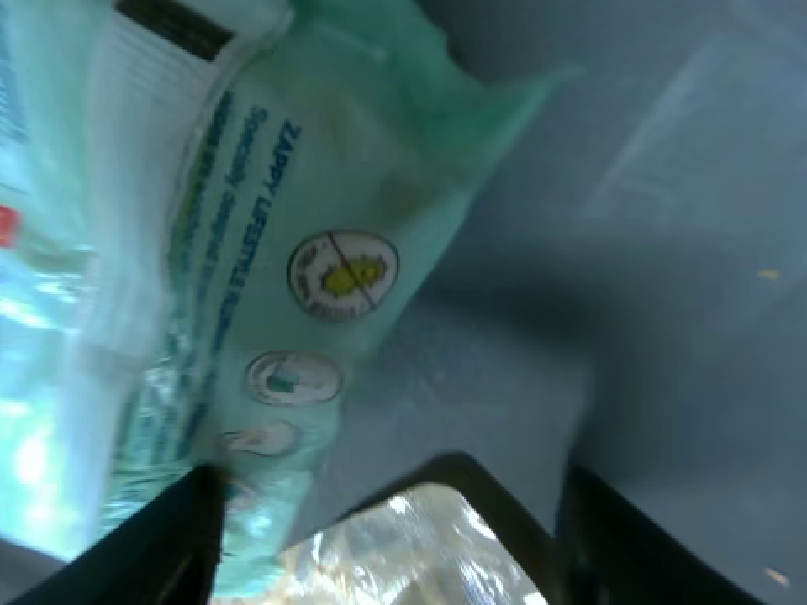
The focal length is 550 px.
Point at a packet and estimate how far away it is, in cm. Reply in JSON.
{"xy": [352, 148], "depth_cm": 7.0}
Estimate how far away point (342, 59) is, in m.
0.068
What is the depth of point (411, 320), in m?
0.098
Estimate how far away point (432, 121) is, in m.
0.075
